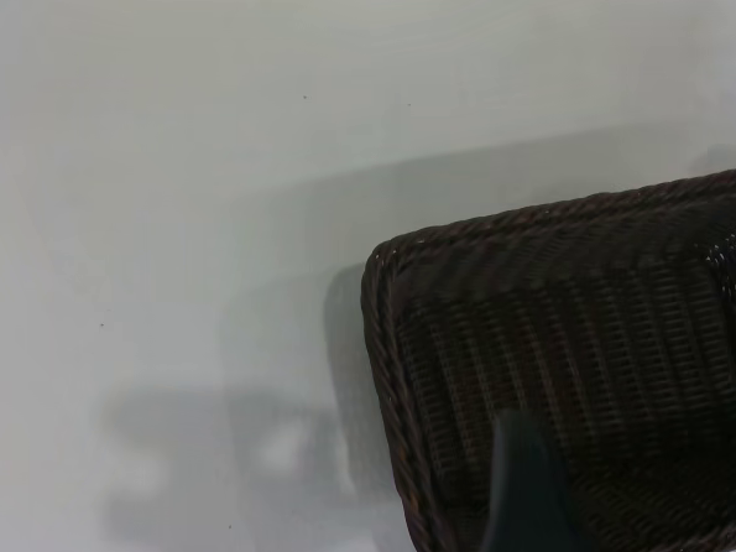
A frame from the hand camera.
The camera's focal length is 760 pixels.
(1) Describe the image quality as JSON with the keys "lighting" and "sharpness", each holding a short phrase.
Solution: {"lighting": "indoor light with soft shadows and a dark lower right", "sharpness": "somewhat soft, with a blurry foreground at the bottom"}
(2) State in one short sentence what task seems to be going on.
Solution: The gripper seems to be positioned over a container, perhaps to pick something up from it or place something in it.
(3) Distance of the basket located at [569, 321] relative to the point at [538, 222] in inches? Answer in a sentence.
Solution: It's about 4.6 in.
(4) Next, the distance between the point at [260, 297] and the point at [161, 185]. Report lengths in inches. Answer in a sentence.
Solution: They're about 3.8 in apart.
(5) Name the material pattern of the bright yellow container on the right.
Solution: It's dark brown, not yellow, with a woven pattern.
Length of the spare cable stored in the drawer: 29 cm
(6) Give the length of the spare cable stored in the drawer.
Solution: 29 cm
